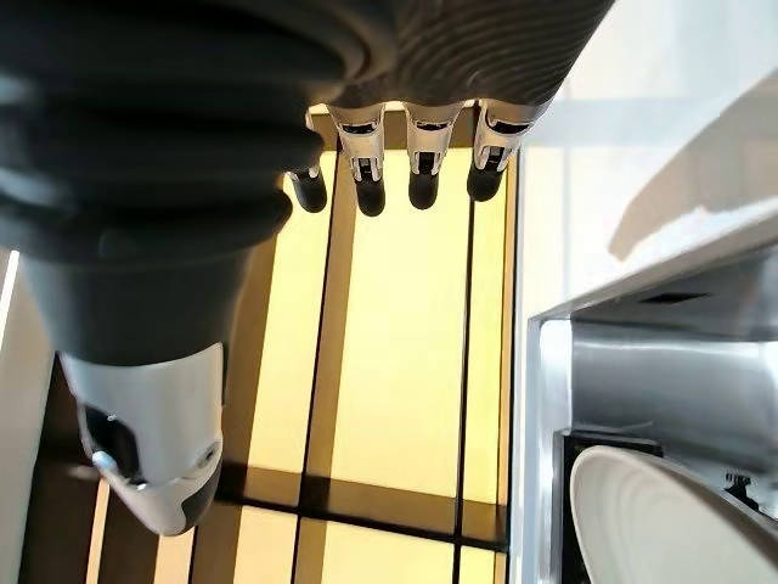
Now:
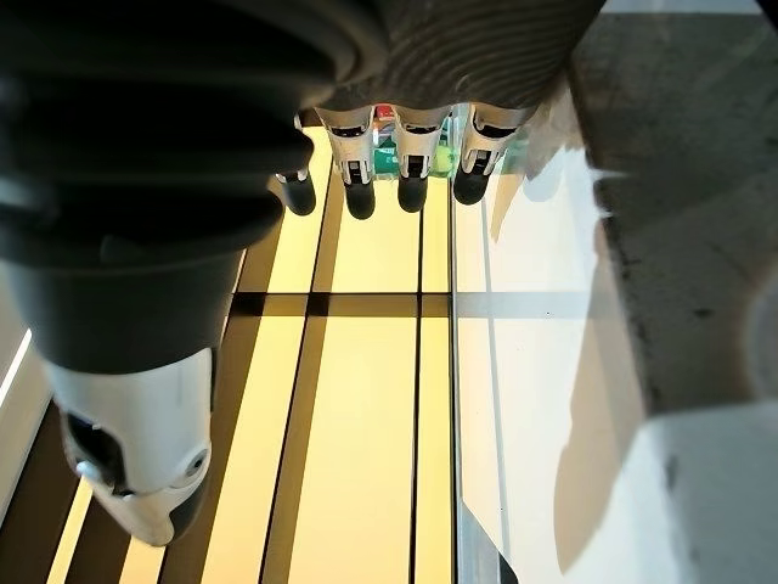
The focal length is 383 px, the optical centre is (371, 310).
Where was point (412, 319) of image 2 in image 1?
[466, 148]
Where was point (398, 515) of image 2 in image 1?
[444, 364]
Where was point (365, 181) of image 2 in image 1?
moved
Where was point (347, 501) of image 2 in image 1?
[388, 351]
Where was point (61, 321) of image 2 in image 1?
on the gripper
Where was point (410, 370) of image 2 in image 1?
[461, 211]
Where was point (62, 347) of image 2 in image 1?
on the gripper
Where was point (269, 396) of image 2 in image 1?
[297, 243]
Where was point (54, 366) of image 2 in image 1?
on the gripper
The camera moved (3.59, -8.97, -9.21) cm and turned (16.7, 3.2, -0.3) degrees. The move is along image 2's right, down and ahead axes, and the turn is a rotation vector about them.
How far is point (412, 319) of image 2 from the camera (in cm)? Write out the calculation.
Match in image 1: (466, 148)
Lens distortion: small
Corrected for the turn = (466, 148) rotated by (-16.7, -3.2, 0.3) degrees = (438, 270)
Parallax in y = 270 - 319 = -49 px
Pixels from centre = 270 - 310 = -40 px
Depth = (focal length * move down - pixels from centre * move ahead) / parallax = (383 * (-8.97) - (-40) * (-9.21)) / (-49) = (-3435.51 - 368.4) / (-49) = -3803.91 / (-49) = 77.6 cm
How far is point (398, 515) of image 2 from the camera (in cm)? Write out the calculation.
Match in image 1: (444, 364)
Lens distortion: small
Corrected for the turn = (444, 364) rotated by (-16.7, -3.2, 0.3) degrees = (427, 486)
Parallax in x = 427 - 398 = 29 px
Pixels from centre = 427 - 371 = 56 px
Depth = (focal length * move right - pixels from centre * move ahead) / parallax = (383 * 3.59 - 56 * (-9.21)) / 29 = (1374.97 - (-515.76)) / 29 = 1890.73 / 29 = 65.2 cm
